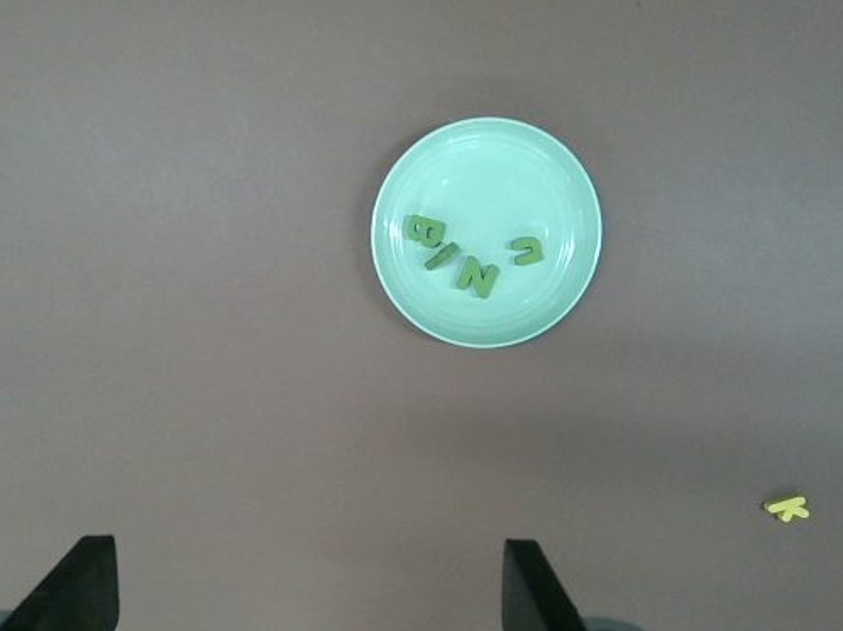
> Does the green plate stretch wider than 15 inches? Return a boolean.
false
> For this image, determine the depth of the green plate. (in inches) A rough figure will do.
23 inches
